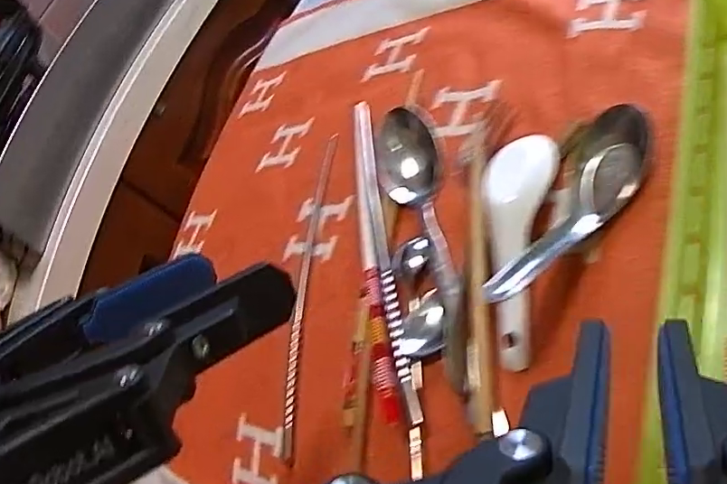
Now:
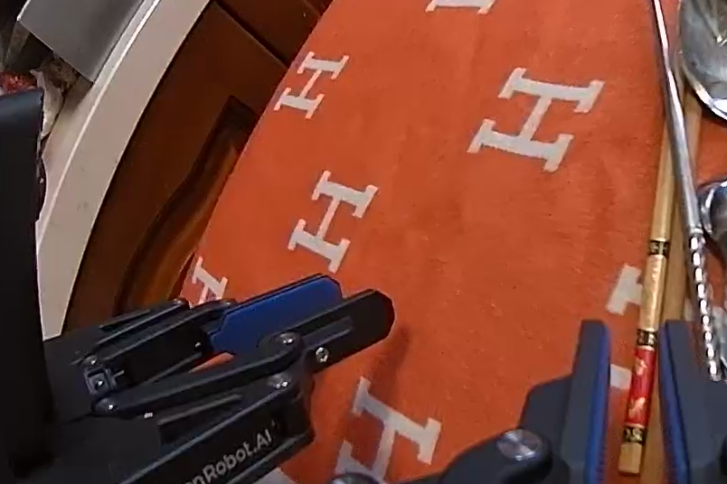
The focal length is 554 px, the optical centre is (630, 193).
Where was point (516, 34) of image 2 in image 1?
[307, 176]
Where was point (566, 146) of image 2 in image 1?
[334, 243]
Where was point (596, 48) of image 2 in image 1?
[349, 174]
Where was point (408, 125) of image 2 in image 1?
[252, 251]
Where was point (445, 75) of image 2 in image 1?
[270, 213]
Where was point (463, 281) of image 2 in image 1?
[286, 338]
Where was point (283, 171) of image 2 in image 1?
hidden
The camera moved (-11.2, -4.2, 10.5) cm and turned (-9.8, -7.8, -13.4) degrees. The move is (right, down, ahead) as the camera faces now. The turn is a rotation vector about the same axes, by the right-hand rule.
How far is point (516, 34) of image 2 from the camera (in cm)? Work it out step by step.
Same point in image 1: (307, 176)
Lens distortion: too large to triangulate
Depth ≈ 25.6 cm
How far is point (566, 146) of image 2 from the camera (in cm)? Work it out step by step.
Same point in image 1: (334, 243)
Lens distortion: too large to triangulate
Depth ≈ 21.9 cm
